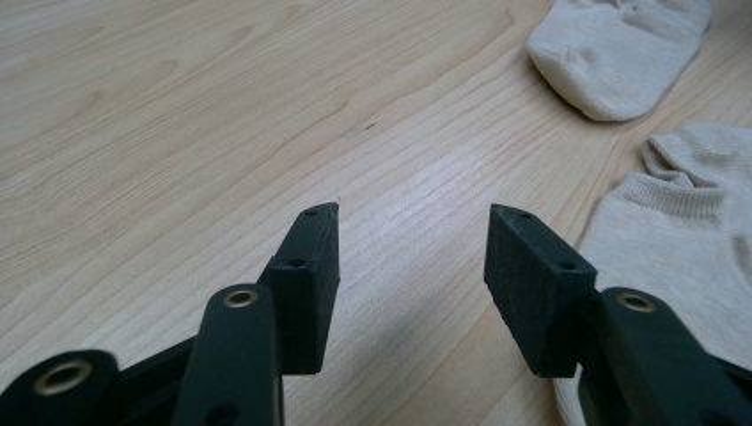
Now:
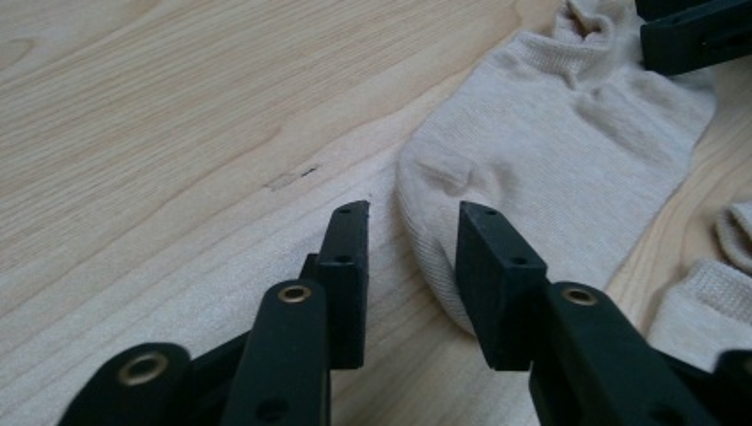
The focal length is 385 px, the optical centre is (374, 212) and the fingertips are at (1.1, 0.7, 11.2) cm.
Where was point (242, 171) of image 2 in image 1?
[324, 129]
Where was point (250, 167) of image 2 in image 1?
[330, 126]
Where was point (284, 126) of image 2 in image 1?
[350, 100]
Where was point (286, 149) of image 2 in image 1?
[353, 114]
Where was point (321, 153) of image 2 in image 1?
[378, 115]
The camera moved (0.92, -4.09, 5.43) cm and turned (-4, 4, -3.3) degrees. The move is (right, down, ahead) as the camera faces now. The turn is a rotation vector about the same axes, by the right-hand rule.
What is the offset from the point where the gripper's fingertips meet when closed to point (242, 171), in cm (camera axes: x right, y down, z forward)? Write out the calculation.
Same point in image 1: (324, 129)
Lens distortion: small
Corrected for the turn = (324, 129) rotated by (4, -4, 3.3) degrees = (301, 96)
Parallax in y = 96 - 171 = -75 px
Pixels from centre = 96 - 212 = -116 px
Depth = (focal length * move down - pixels from centre * move ahead) / parallax = (385 * (-4.09) - (-116) * 5.43) / (-75) = (-1574.65 - (-629.88)) / (-75) = -944.77 / (-75) = 12.6 cm
Right of the camera = (x - centre x) * depth / focal length = (242 - 374) * 12.6 / 385 = -4.3 cm
Down from the camera = (y - centre y) * depth / focal length = (171 - 212) * 12.6 / 385 = -1.3 cm
Offset = (right, down, depth) - fingertips = (-4.3, -1.3, 12.6) - (1.1, 0.7, 11.2) = (-5.4, -2.0, 1.4) cm
Would closing now pinch that exact spot? no
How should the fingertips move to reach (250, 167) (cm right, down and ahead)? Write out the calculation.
Same point in image 1: (330, 126)
Lens distortion: small
Corrected for the turn = (330, 126) rotated by (4, -4, 3.3) degrees = (307, 93)
Parallax in y = 93 - 167 = -74 px
Pixels from centre = 93 - 212 = -119 px
Depth = (focal length * move down - pixels from centre * move ahead) / parallax = (385 * (-4.09) - (-119) * 5.43) / (-74) = (-1574.65 - (-646.17)) / (-74) = -928.48 / (-74) = 12.5 cm
Right of the camera = (x - centre x) * depth / focal length = (250 - 374) * 12.5 / 385 = -4.0 cm
Down from the camera = (y - centre y) * depth / focal length = (167 - 212) * 12.5 / 385 = -1.5 cm
Offset = (right, down, depth) - fingertips = (-4.0, -1.5, 12.5) - (1.1, 0.7, 11.2) = (-5.1, -2.2, 1.3) cm
Would closing now pinch that exact spot? no
